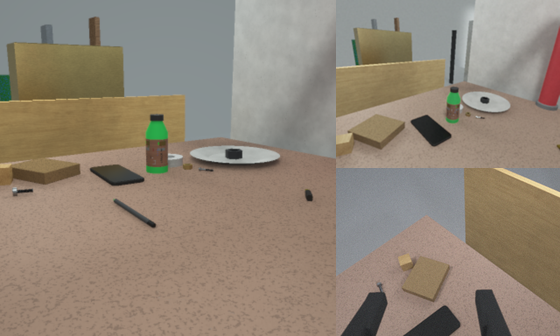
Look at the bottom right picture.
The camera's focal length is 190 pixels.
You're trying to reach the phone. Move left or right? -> Left.
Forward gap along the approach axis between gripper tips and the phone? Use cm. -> Roughly 24.4 cm.
